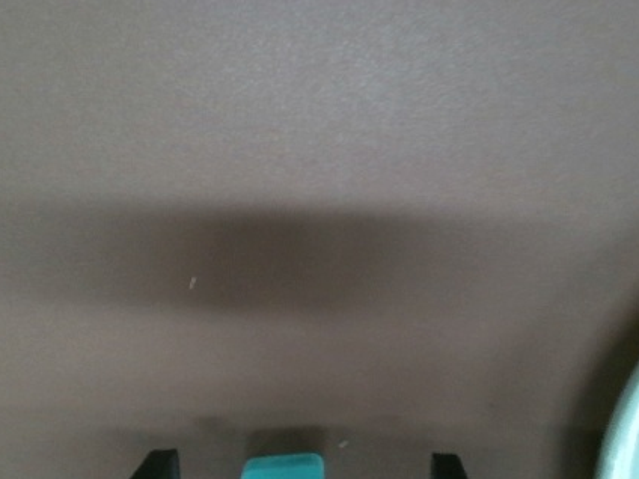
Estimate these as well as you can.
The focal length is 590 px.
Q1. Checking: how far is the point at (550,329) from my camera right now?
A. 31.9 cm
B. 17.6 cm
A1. B

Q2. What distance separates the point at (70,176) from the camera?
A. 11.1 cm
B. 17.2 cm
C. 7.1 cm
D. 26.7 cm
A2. B

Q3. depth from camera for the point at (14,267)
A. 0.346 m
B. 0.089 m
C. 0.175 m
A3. C

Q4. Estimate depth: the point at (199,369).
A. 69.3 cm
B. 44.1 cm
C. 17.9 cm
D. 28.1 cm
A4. C

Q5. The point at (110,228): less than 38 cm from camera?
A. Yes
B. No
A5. A

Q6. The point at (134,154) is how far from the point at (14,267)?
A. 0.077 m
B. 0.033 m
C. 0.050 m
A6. C

